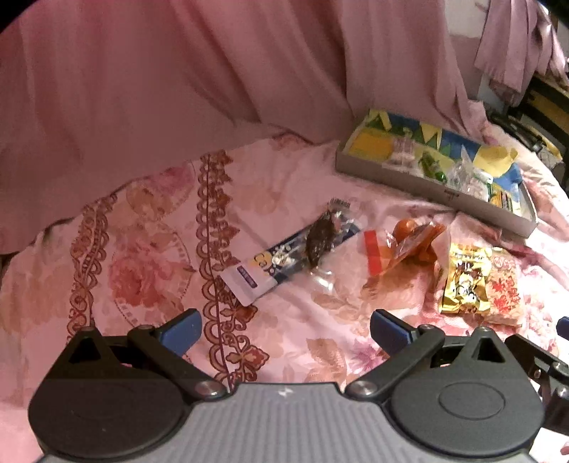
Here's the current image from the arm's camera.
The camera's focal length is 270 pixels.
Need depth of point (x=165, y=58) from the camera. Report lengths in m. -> Approximately 0.340 meters.
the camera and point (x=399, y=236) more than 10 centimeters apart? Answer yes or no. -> yes
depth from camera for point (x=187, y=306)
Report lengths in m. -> Estimated at 0.237 meters.
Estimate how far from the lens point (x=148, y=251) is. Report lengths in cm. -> The camera is 27.1 centimeters from point (x=148, y=251).
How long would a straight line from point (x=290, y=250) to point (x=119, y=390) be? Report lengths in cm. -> 22.9 centimeters
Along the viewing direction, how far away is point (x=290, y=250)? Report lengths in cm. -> Depth: 27.3 centimeters.
